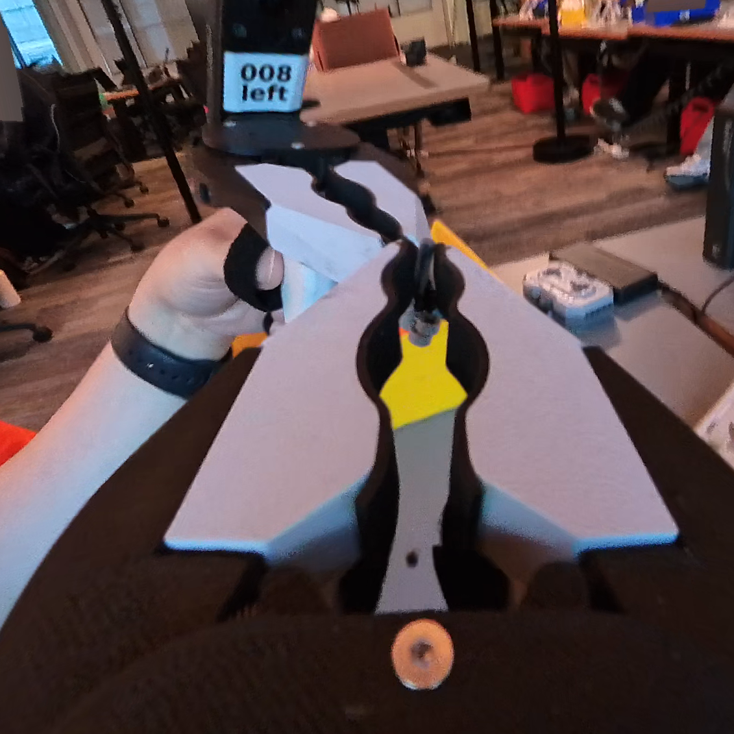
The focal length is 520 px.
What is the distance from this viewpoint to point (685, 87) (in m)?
2.574

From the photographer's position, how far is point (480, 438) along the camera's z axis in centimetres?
7.8

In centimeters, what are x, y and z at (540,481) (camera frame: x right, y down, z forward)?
(2.4, 1.5, 7.2)

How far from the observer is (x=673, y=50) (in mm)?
2121

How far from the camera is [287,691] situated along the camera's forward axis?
0.177ft

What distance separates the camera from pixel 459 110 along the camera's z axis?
1661mm

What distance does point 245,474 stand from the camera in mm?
78

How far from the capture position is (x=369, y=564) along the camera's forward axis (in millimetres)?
389

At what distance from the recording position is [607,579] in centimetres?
6.1

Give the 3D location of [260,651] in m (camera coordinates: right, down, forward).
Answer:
(-0.009, 0.026, 0.057)

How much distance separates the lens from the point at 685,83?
2.560 meters

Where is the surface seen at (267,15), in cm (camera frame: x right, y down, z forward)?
(-4.2, -15.3, 21.3)

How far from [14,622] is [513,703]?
0.176 feet
